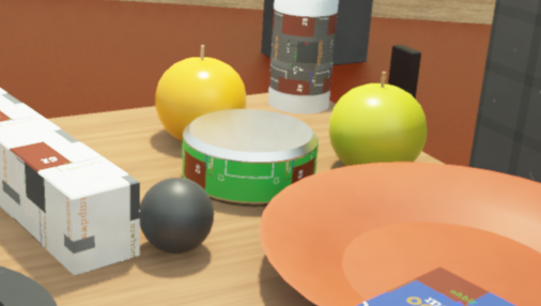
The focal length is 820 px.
i need the depth for the can located at x=247, y=154
0.476 m.
The spot at pixel x=377, y=168 — depth?
0.501 m.
What's the camera depth reading for the box located at x=43, y=178?
0.409 m.
Which is further off, the ball located at x=176, y=215 or the bottle located at x=304, y=30?
The bottle.
Range to the spot at pixel x=172, y=143?
0.576 m.
At what distance from the camera does the spot at pixel x=361, y=158 appear?
0.521 m.
